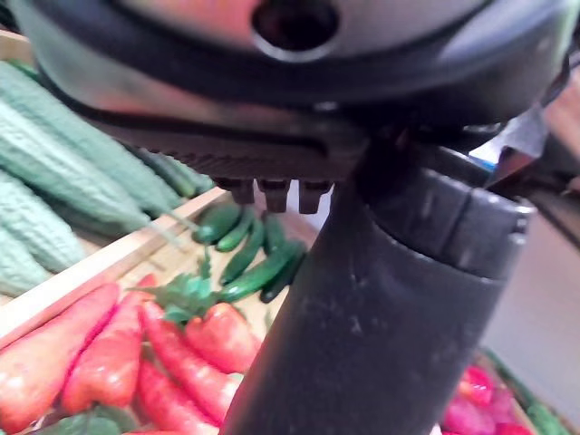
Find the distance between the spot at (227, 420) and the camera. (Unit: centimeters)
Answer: 7.3 centimeters.
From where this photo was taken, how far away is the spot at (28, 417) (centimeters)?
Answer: 15.1 centimeters.
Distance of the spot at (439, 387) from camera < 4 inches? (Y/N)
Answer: Y.
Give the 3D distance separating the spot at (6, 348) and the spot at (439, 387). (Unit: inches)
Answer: 9.4 inches.
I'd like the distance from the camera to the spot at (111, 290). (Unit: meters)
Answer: 0.240 meters.
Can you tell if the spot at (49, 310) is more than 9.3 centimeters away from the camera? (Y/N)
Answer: Y.
